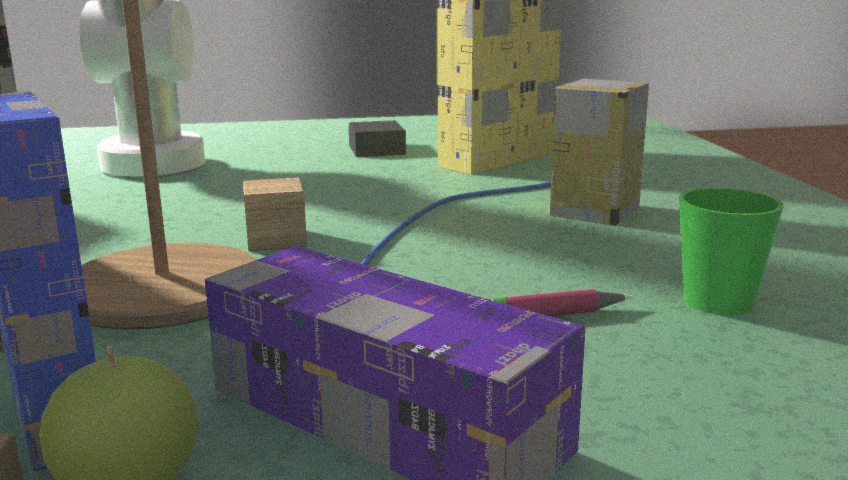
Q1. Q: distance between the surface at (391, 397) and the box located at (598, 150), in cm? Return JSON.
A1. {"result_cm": 44.6}

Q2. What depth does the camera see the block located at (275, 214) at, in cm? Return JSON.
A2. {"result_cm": 71.7}

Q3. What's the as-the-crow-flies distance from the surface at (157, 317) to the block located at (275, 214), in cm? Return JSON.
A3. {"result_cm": 17.7}

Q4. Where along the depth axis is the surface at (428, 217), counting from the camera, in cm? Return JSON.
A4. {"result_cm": 81.4}

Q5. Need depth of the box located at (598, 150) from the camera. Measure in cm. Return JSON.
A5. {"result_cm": 77.0}

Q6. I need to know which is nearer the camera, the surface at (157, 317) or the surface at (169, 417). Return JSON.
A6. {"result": "surface at (169, 417)"}

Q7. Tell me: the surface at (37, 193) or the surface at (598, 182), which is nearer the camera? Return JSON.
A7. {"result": "surface at (37, 193)"}

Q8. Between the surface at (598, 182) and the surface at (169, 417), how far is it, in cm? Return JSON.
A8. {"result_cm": 51.3}

